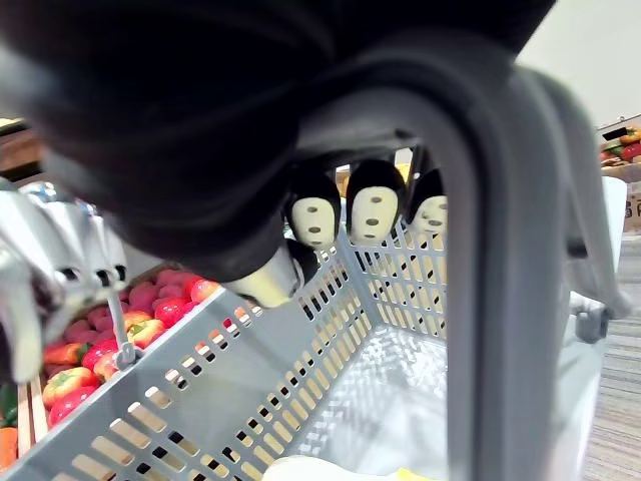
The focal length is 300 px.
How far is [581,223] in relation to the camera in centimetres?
9.5

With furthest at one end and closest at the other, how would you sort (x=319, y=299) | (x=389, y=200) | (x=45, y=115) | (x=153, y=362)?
(x=319, y=299), (x=153, y=362), (x=389, y=200), (x=45, y=115)

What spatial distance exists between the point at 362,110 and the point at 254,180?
0.083ft

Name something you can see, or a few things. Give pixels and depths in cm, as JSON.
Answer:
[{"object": "handle", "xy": [482, 251], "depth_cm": 5.5}]

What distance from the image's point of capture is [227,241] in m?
0.074

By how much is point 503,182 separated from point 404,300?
0.980ft

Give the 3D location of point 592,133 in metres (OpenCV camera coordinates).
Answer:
(0.065, -0.027, 0.070)

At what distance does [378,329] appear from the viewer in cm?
36.5

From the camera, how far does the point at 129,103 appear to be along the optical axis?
0.045 meters

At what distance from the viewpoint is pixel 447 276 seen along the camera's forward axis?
2.43 inches

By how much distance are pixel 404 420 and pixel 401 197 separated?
0.275m

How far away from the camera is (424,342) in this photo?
337mm

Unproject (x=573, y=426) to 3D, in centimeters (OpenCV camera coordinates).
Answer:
(15.5, 10.3, 17.7)

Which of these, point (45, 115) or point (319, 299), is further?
point (319, 299)

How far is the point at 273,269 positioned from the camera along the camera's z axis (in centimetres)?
9.4

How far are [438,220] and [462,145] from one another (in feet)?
0.155

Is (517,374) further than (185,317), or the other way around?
(185,317)

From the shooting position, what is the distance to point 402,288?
330mm
